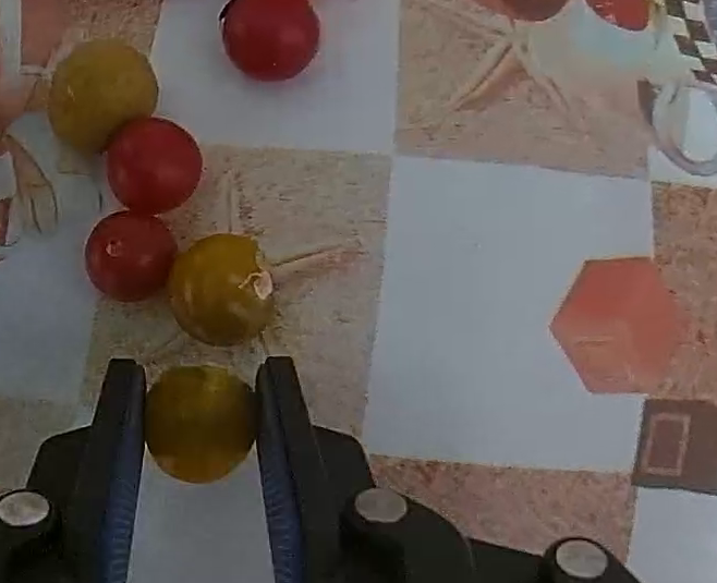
Operator: Can you tell how far the point at <672, 112> is from the camera, in cm?
Robot: 15.4
Operator: From where this photo was taken, how far away is the point at <292, 330>, in cm?
Robot: 14.5
Operator: What is the direct line distance between the point at <369, 269> and the point at <292, 330>, in cm?
Robot: 2.1
